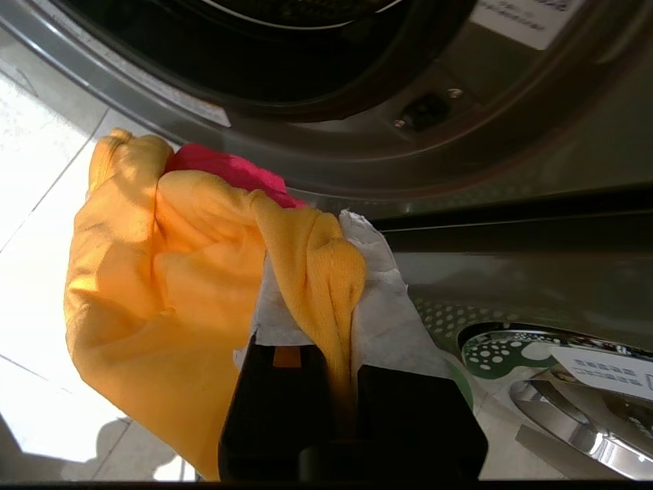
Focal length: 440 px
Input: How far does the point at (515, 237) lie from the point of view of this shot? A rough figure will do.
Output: I'd say 37 cm.
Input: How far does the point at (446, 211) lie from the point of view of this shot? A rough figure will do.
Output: I'd say 41 cm.
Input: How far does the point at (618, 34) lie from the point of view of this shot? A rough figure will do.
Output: I'd say 19 cm.
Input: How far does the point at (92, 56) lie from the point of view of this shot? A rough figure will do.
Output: I'd say 46 cm.
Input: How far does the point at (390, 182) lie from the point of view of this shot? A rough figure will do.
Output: I'd say 39 cm.
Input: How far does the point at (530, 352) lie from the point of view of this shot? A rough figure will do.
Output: I'd say 48 cm.
